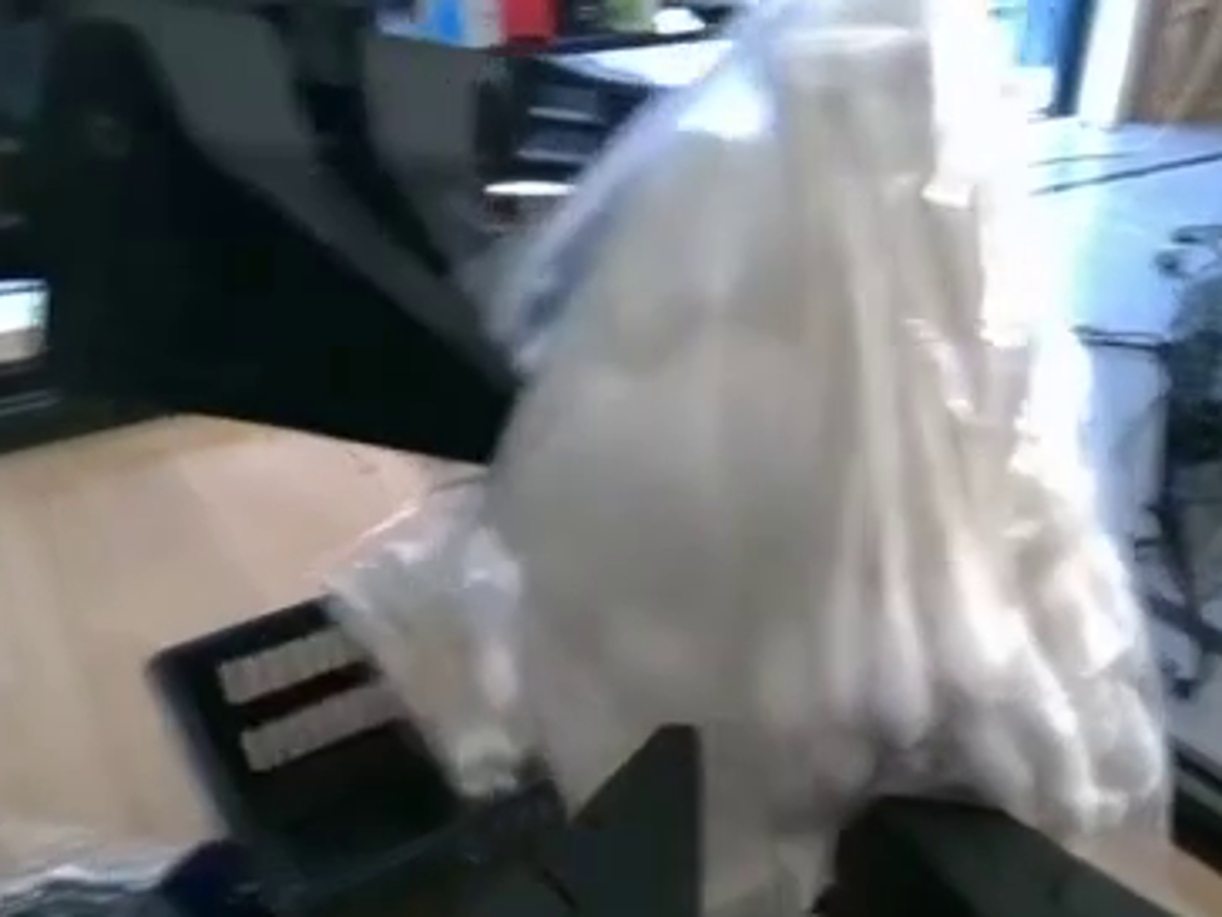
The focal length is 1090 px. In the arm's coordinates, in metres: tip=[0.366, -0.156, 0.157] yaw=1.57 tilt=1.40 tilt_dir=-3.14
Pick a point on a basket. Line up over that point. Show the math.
Basket: pixel (357, 827)
Spot straight below the gripper: (777, 760)
Gap right in the picture ≈ -0.107 m
Gap up in the picture ≈ 0.153 m, after correcting for the viewing angle (in raw pixels, the point is below the landing spot)
Picture right, in the arm's axes = (cos(yaw), sin(yaw)) = (cos(1.57), sin(1.57)) = (0.001, 1.000)
Picture up, in the arm's axes = (-sin(yaw), cos(yaw)) = (-1.000, 0.001)
Move = gap right · picture right + gap up · picture up = -0.107 · (0.001, 1.000) + 0.153 · (-1.000, 0.001) = (-0.153, -0.107) m
Target = tip + move = (0.366, -0.156) + (-0.153, -0.107) = (0.213, -0.263) m
Distance to move = √((-0.153)² + (-0.107)²) = 0.187 m
Already lined up (within 0.02 m)? 0.187 ≥ 0.02, so no
